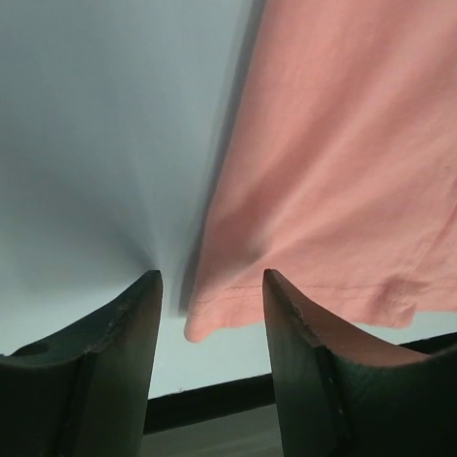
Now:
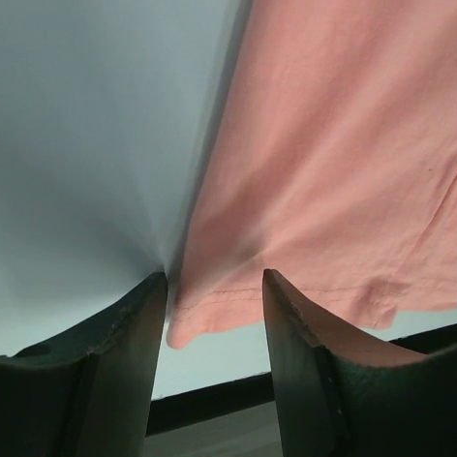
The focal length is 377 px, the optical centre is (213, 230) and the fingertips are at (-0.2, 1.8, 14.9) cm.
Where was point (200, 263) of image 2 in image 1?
[216, 259]
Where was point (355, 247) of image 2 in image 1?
[371, 245]
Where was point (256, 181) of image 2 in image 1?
[269, 179]
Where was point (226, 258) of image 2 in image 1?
[240, 254]
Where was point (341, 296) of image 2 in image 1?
[357, 294]
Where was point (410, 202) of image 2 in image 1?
[426, 200]
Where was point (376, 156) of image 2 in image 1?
[390, 154]
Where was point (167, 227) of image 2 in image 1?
[185, 222]
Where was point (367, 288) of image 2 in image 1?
[384, 286]
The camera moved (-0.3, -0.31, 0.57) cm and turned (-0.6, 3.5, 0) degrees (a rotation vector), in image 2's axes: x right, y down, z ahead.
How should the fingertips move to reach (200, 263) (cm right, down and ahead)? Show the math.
Same point in image 1: (216, 259)
Lens distortion: small, but there's too little parallax to triangulate reliably
Depth ~ 14.4 cm
Right of the camera = (x - centre x) * depth / focal length = (200 - 213) * 14.4 / 377 = -0.5 cm
Down from the camera = (y - centre y) * depth / focal length = (263 - 230) * 14.4 / 377 = 1.3 cm
From the fingertips = (right, down, depth) - fingertips = (-0.5, 1.3, 14.4) - (-0.2, 1.8, 14.9) = (-0.3, -0.5, -0.5) cm
Would closing now pinch that exact spot? yes
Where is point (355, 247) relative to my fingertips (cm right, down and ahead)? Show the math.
Same point in image 1: (371, 245)
Lens distortion: small, but there's too little parallax to triangulate reliably
Depth ~ 16.8 cm
Right of the camera = (x - centre x) * depth / focal length = (355 - 213) * 16.8 / 377 = 6.3 cm
Down from the camera = (y - centre y) * depth / focal length = (247 - 230) * 16.8 / 377 = 0.8 cm
From the fingertips = (right, down, depth) - fingertips = (6.3, 0.8, 16.8) - (-0.2, 1.8, 14.9) = (6.5, -1.0, 1.9) cm
Would closing now pinch that exact spot? no
